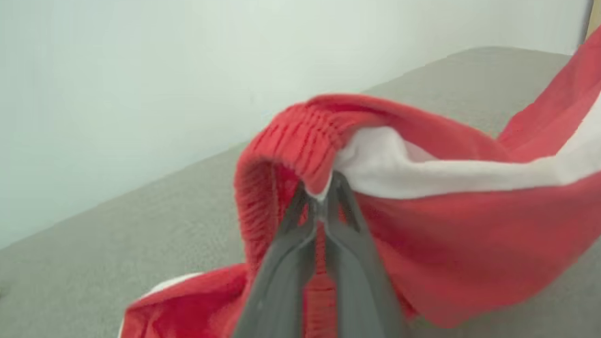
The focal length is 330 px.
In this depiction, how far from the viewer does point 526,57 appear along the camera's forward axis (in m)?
0.556

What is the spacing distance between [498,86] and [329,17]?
332mm

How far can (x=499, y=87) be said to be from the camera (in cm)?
45.3

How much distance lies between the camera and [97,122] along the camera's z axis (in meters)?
0.501

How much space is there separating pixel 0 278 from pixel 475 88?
583mm

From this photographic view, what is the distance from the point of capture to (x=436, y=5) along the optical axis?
0.751 m

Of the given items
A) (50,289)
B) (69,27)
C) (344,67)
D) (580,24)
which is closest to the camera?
(50,289)

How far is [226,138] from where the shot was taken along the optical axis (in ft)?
2.000

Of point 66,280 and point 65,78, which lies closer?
point 66,280

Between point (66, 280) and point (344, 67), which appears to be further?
point (344, 67)

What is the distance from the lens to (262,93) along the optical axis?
61.5 cm

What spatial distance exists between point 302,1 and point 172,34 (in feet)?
0.763

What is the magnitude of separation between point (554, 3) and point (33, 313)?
54.20 inches

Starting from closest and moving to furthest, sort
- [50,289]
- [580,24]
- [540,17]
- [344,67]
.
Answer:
[50,289] < [344,67] < [540,17] < [580,24]

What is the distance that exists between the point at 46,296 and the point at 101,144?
297mm

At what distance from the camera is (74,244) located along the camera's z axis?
32.3cm

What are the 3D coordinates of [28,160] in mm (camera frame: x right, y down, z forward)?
(-380, -11, 474)

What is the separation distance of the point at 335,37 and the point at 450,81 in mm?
252

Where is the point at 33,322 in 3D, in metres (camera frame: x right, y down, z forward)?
(-0.198, 0.114, 0.247)

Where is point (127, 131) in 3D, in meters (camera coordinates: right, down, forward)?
(-0.266, -0.058, 0.525)

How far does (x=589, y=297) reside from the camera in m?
0.192

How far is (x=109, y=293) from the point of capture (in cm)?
25.6
